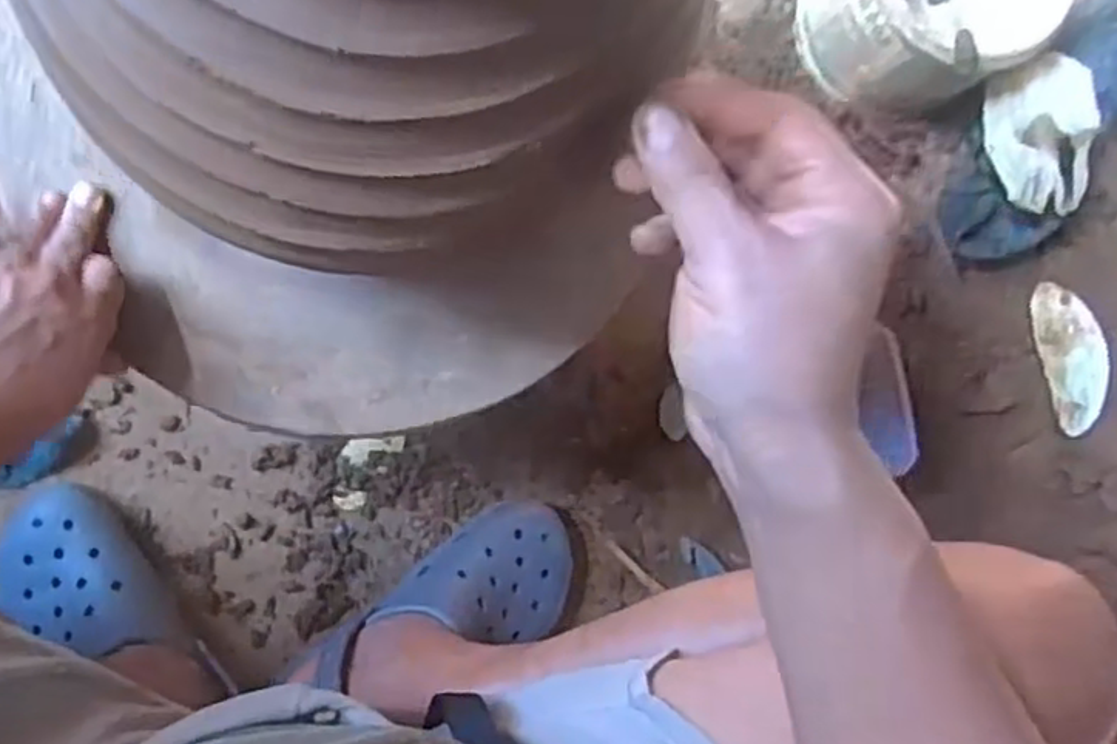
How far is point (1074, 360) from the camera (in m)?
0.887
